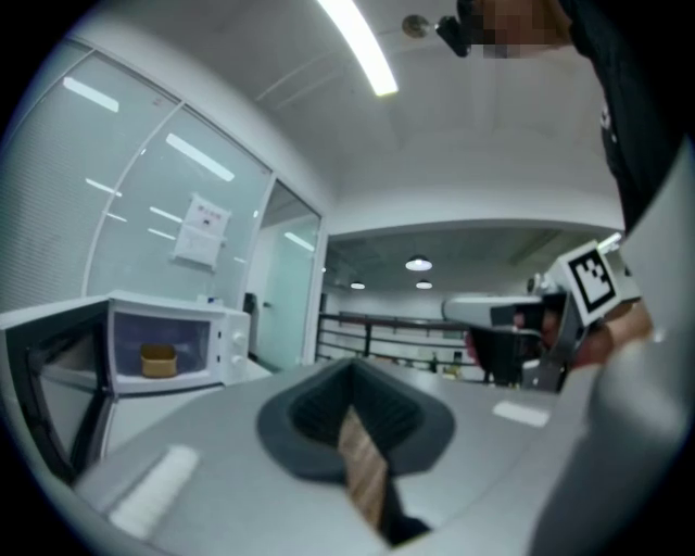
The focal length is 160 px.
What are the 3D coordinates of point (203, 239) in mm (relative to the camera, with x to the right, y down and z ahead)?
(-1039, -283, 919)

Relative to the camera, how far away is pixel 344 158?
7.954 feet

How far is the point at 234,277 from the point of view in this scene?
3.773 ft

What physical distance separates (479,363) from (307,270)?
2064 millimetres

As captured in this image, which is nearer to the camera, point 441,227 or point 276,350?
point 441,227

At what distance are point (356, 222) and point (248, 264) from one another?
57.11 inches

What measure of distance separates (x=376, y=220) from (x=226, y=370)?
6.663 ft

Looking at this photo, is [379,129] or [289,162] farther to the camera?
[379,129]

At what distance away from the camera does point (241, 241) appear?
120.0 cm

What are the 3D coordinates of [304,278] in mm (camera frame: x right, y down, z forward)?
(-584, -7, 2071)

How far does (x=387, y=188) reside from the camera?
6.736 ft

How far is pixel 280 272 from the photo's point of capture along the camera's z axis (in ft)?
7.353

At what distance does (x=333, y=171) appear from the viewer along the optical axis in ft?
7.860

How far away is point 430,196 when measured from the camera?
1730 millimetres

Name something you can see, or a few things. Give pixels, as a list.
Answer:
- microwave (163, 345)

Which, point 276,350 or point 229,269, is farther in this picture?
point 276,350

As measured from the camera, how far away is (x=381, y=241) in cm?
499.6

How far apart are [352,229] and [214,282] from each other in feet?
5.512
